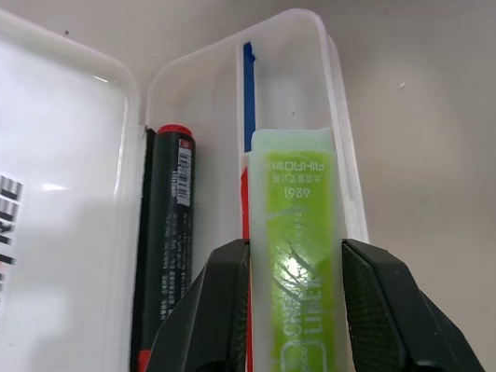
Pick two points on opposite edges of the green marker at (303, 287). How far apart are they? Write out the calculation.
True span ≈ 2.3 cm
Edge pixels: (253, 289), (341, 287)
Span in the image = sqrt((341 - 253)^2 + (289 - 287)^2) = 88 px
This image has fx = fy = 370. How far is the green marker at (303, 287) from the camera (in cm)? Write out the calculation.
Distance from the camera = focal length * true span / span in the image = 370 * 2.3 / 88 = 9.7 cm
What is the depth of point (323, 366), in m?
0.088
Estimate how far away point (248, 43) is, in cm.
19.7
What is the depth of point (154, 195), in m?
0.173
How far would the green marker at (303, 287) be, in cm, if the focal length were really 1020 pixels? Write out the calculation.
Distance from the camera = focal length * true span / span in the image = 1020 * 2.3 / 88 = 26.7 cm
